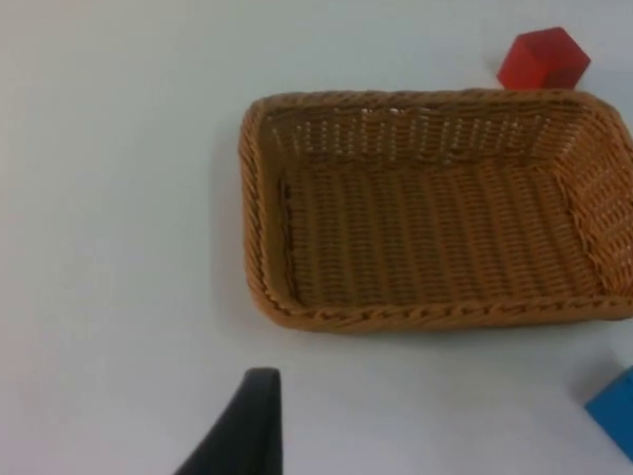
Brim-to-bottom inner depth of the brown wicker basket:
5.4 centimeters
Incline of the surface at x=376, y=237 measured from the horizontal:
1°
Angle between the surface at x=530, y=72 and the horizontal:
89°
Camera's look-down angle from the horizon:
55°
